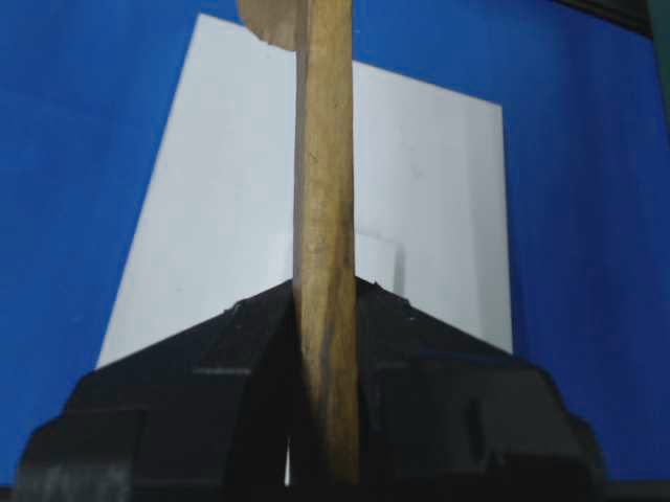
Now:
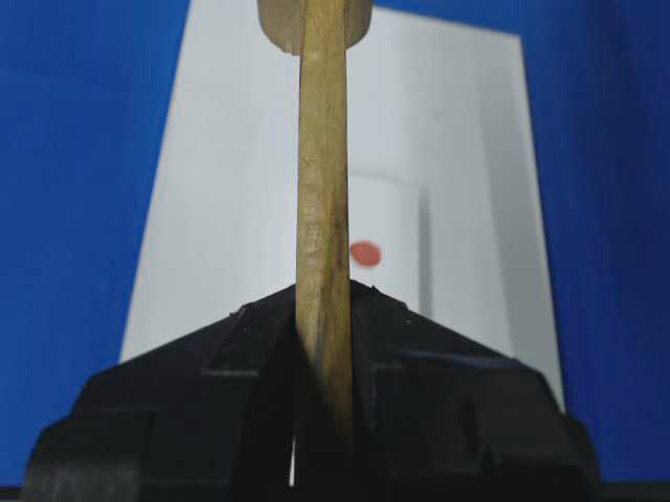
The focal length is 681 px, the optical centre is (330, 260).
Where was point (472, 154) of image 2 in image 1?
[450, 215]
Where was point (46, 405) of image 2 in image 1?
out of view
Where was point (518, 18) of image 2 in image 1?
[500, 87]
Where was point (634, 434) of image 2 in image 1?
hidden
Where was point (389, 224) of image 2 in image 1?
hidden
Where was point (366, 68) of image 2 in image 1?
hidden
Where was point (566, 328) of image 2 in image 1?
hidden
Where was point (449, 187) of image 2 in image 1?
[426, 246]
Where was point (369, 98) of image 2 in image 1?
hidden
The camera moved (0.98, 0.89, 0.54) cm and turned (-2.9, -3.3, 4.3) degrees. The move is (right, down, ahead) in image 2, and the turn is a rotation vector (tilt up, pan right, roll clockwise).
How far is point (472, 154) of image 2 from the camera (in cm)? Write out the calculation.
Same point in image 1: (450, 215)
Lens distortion: small
Without the rotation = (450, 215) rotated by (2.9, 3.3, -4.3) degrees = (486, 169)
Shift in y = 169 − 154 = 15 px
Pixels from centre = 169 − 260 = -91 px
Depth = (focal length × move down − pixels from centre × move ahead) ÷ shift = (681 × 0.89 − (-91) × 0.54) ÷ 15 = (606.09 − (-49.14)) ÷ 15 = 655.23 ÷ 15 = 43.7 cm
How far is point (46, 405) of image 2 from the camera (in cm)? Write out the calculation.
Same point in image 1: out of view, so can't triangulate
Depth by eye ≈ 31.3 cm
